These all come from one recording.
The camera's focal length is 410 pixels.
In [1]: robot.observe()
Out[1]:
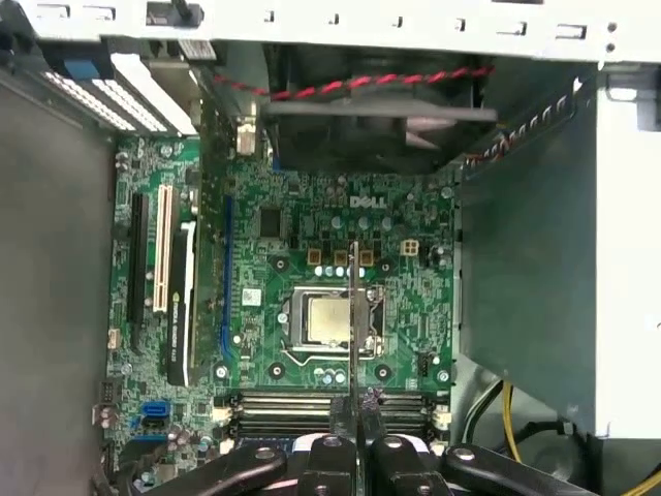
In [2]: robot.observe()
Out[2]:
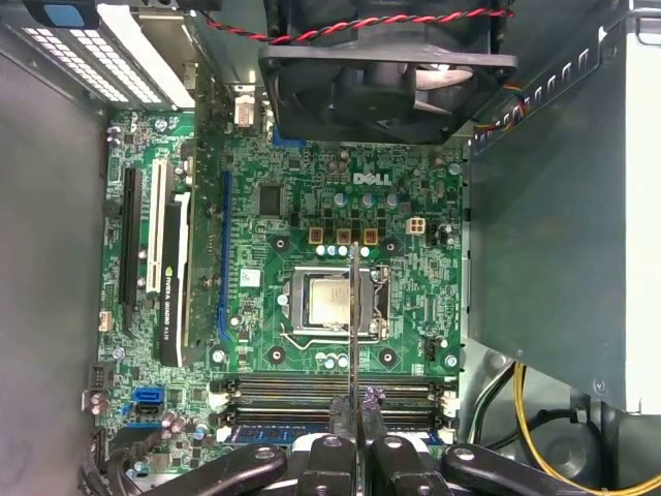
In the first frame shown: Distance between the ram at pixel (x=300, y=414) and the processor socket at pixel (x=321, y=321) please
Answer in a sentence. The Euclidean distance from the ram at pixel (x=300, y=414) to the processor socket at pixel (x=321, y=321) measures 0.067 meters.
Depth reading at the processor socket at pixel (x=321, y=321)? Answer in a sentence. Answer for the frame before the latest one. The distance between the lens and the processor socket at pixel (x=321, y=321) is 0.287 meters.
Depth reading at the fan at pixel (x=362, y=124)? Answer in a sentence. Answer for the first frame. Along the camera's viewing axis, the fan at pixel (x=362, y=124) is 0.182 meters out.
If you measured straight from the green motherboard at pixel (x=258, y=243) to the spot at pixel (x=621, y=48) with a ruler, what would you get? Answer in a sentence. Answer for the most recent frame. The straight-line distance between the green motherboard at pixel (x=258, y=243) and the spot at pixel (x=621, y=48) is 0.214 meters.
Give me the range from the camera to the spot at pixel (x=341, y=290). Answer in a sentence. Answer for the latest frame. The spot at pixel (x=341, y=290) is at a depth of 0.274 meters.
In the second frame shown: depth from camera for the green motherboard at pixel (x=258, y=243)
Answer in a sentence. The distance from the camera to the green motherboard at pixel (x=258, y=243) is 0.279 meters.
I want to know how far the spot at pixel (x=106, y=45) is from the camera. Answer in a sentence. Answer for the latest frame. The camera is separated from the spot at pixel (x=106, y=45) by 0.197 meters.
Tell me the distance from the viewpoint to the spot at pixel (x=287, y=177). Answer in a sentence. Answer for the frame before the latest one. Measured from the camera, the spot at pixel (x=287, y=177) is 0.296 meters away.
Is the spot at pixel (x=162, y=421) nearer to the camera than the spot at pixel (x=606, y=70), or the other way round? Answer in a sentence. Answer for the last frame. Out of the spot at pixel (x=606, y=70) and the spot at pixel (x=162, y=421), closest to the camera is the spot at pixel (x=606, y=70).
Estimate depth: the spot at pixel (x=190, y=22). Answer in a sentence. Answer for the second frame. The distance from the camera to the spot at pixel (x=190, y=22) comes out to 0.176 meters.
